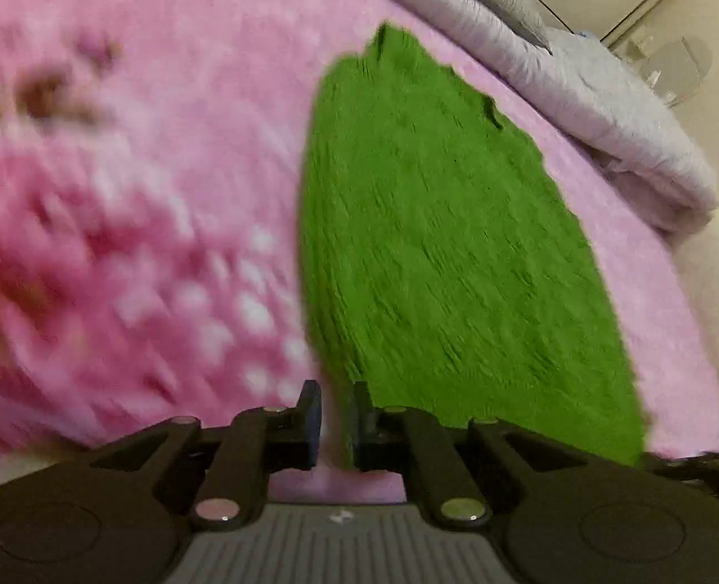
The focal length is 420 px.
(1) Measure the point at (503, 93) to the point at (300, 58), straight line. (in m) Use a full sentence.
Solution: The vector from the point at (503, 93) to the point at (300, 58) has a length of 0.568m.
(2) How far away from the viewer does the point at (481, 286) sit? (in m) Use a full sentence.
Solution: Looking through the camera, the point at (481, 286) is about 0.296m away.
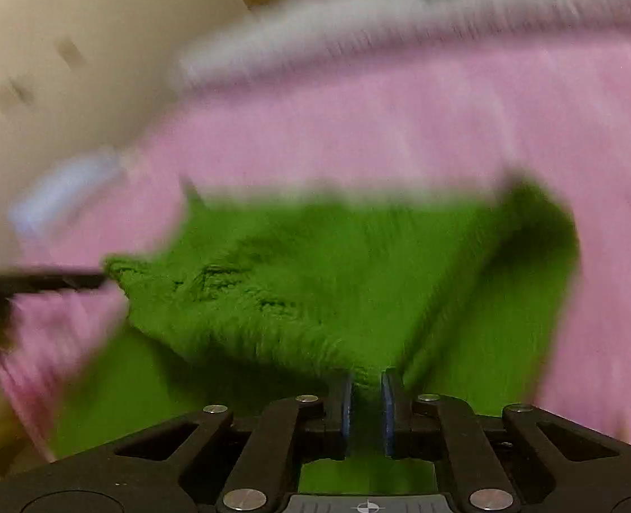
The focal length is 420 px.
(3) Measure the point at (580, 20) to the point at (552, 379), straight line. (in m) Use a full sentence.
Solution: The vector from the point at (580, 20) to the point at (552, 379) has a length of 0.646m.
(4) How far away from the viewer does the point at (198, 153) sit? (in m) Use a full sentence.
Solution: Looking through the camera, the point at (198, 153) is about 0.888m away.
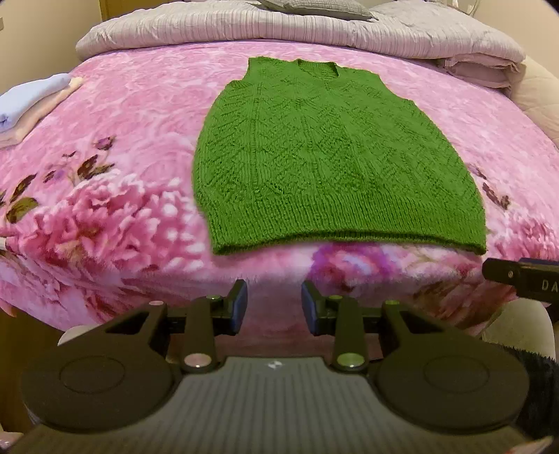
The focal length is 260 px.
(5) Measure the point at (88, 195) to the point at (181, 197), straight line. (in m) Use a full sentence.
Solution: The vector from the point at (88, 195) to the point at (181, 197) has a length of 0.137m.
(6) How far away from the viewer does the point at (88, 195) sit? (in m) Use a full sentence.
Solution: Looking through the camera, the point at (88, 195) is about 0.277m away.
